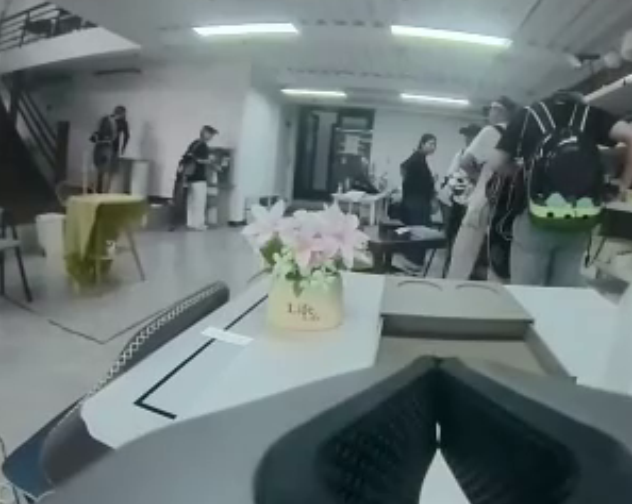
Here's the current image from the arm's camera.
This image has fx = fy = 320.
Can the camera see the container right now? yep
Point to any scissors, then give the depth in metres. I don't see the scissors anywhere in the frame.
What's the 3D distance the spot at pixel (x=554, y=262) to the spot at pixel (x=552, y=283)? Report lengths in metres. Close to 0.13m.
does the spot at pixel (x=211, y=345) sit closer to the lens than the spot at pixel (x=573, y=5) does yep
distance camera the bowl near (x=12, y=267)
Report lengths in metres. I can't see the bowl here.
